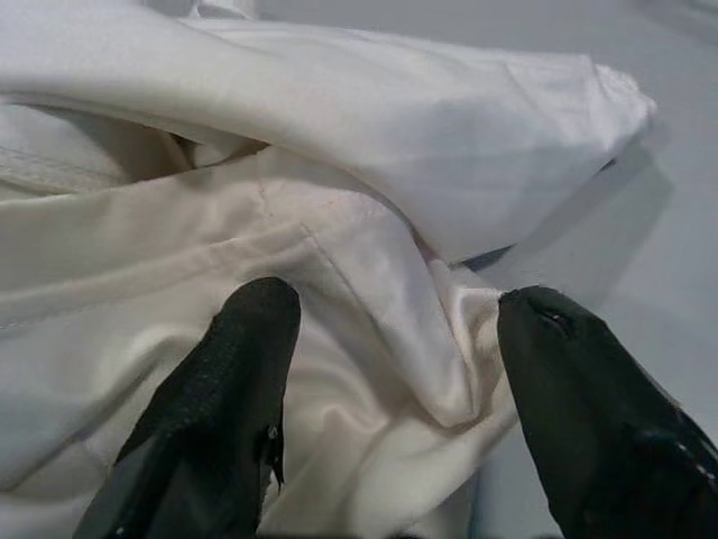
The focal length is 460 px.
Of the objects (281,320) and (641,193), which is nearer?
(281,320)

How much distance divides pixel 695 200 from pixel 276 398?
184 mm

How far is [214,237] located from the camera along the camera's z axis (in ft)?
0.36

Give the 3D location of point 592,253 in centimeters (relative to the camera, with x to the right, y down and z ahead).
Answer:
(8.8, -0.6, 16.8)

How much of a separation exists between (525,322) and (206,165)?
8.6 centimetres

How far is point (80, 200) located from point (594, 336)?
0.344 ft

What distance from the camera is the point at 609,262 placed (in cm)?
16.6

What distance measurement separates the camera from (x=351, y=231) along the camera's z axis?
0.10 m

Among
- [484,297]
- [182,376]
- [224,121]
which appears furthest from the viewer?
[484,297]

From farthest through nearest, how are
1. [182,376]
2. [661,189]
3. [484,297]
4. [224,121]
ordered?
1. [661,189]
2. [484,297]
3. [224,121]
4. [182,376]

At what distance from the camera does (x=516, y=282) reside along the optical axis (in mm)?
163

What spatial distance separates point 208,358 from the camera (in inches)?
2.71

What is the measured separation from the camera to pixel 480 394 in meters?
0.11

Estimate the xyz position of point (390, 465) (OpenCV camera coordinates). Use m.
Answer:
(0.008, 0.048, 0.110)

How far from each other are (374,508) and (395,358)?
35 mm

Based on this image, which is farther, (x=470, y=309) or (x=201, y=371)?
(x=470, y=309)

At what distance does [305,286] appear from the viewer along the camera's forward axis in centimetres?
10.9

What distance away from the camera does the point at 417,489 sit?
0.346 ft

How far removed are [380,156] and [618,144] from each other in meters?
0.11

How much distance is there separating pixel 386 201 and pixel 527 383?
0.05 meters

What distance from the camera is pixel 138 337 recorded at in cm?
10.0

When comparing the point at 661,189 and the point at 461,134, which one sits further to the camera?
the point at 661,189

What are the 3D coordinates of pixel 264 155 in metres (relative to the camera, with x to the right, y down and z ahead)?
(-0.023, -0.028, 0.111)
